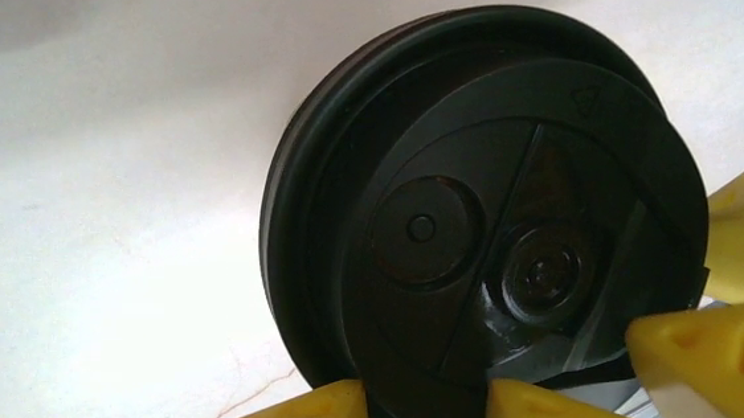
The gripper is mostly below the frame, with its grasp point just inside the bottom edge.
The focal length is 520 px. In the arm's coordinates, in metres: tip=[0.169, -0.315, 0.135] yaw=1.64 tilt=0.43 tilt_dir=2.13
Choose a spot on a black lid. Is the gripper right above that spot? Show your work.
Black lid: at (485, 189)
Where the gripper would land: (427, 405)
Offset right in the image ≈ 0.011 m
Offset up in the image ≈ 0.038 m
Image right, in the arm's axes = (cos(yaw), sin(yaw)) = (cos(1.64), sin(1.64)) = (-0.069, 0.998)
Image up, in the arm's axes = (-sin(yaw), cos(yaw)) = (-0.998, -0.069)
Move = offset right × image right + offset up × image up = 0.011 × (-0.069, 0.998) + 0.038 × (-0.998, -0.069) = (-0.039, 0.008) m
Target = tip + move = (0.169, -0.315) + (-0.039, 0.008) = (0.130, -0.307) m
Length of the move = √((-0.039)² + 0.008²) = 0.040 m
Lined up (within 0.02 m)? 0.040 ≥ 0.02, so no
